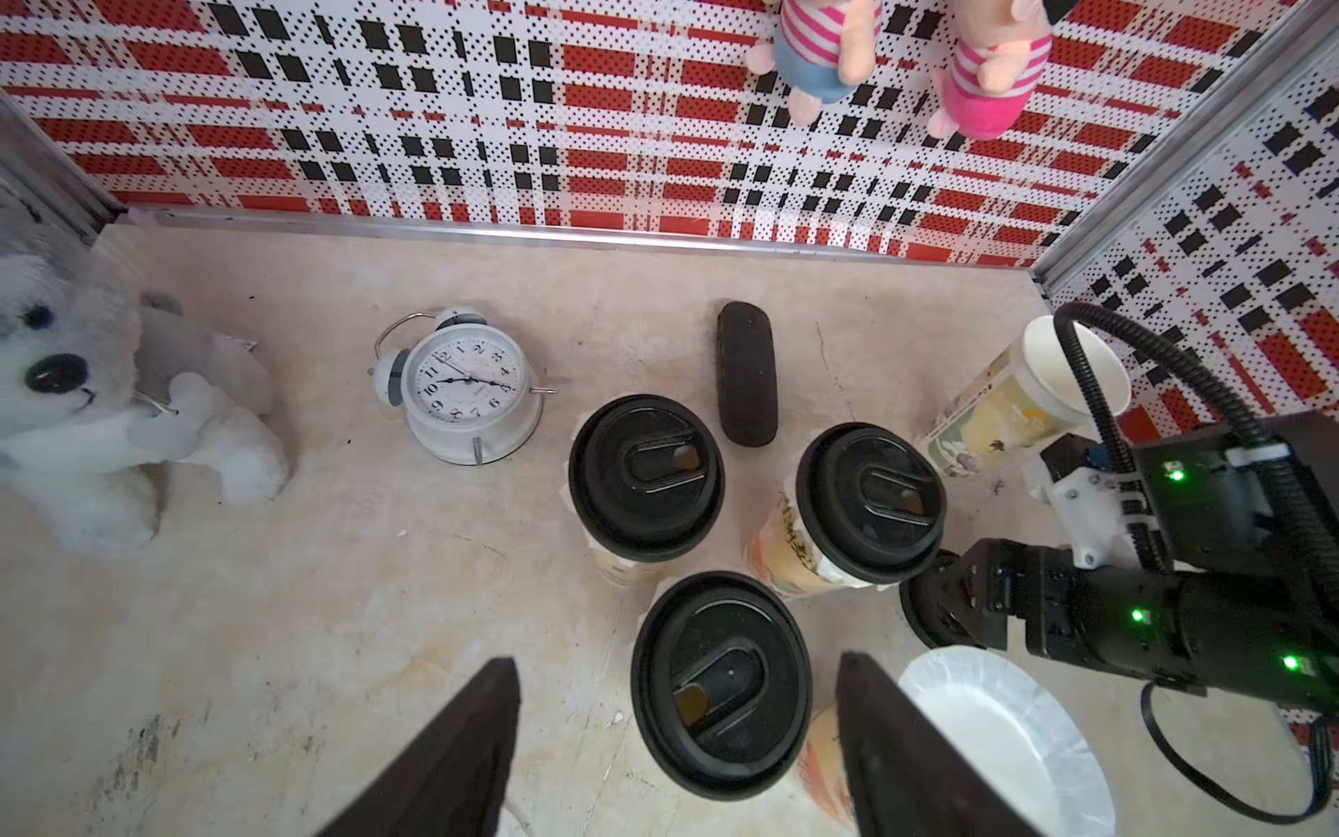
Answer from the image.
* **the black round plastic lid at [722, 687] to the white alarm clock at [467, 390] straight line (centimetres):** 31
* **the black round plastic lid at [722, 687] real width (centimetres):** 8
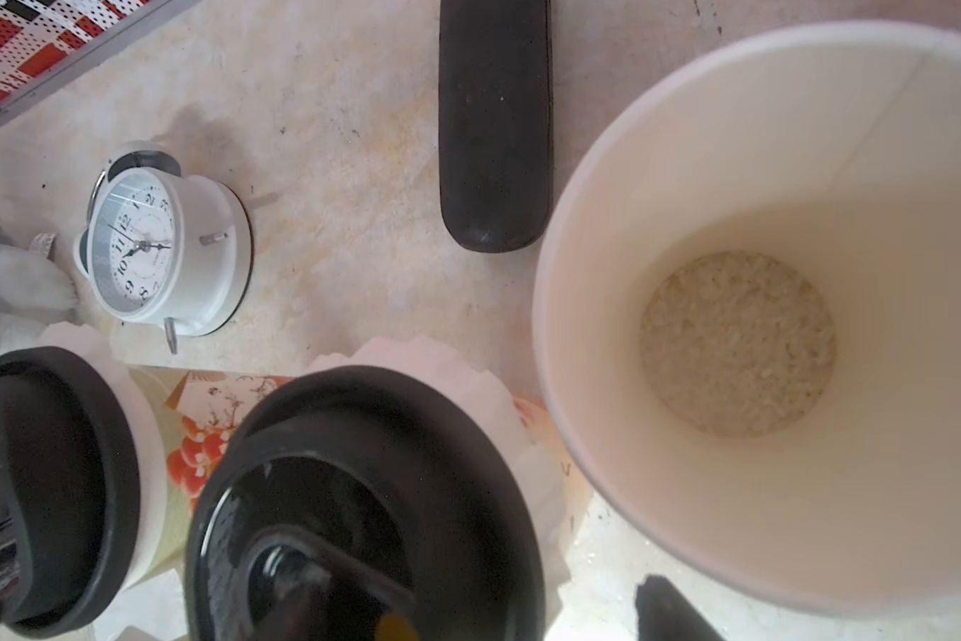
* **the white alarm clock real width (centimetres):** 13
